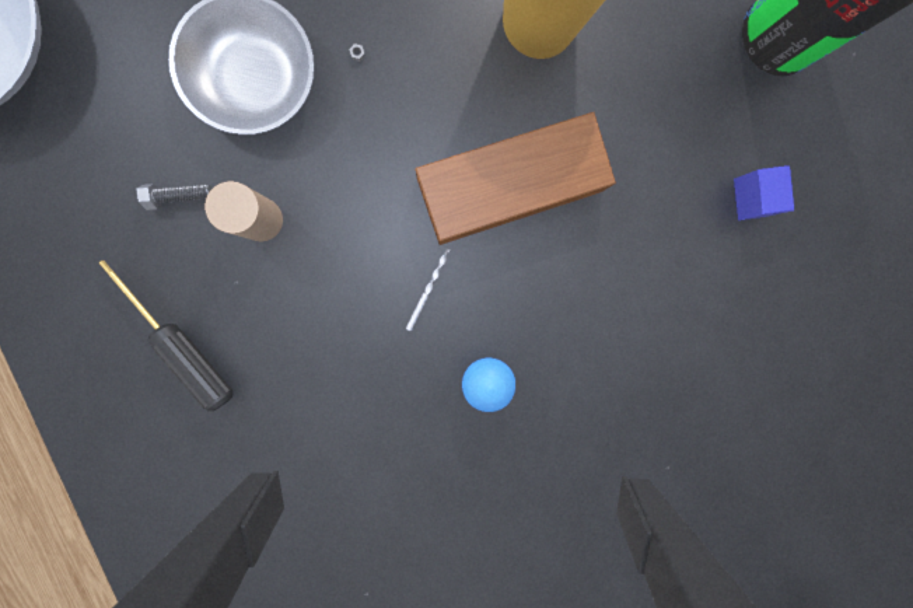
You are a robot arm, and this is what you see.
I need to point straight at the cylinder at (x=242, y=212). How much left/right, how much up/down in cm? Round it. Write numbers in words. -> left: fourteen centimetres, up: four centimetres
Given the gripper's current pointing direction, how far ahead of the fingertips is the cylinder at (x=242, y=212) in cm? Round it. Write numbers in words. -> twenty centimetres
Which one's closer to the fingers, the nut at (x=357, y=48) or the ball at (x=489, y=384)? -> the ball
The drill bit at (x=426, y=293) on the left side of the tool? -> yep
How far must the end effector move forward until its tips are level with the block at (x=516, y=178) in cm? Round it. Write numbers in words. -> twenty-five centimetres
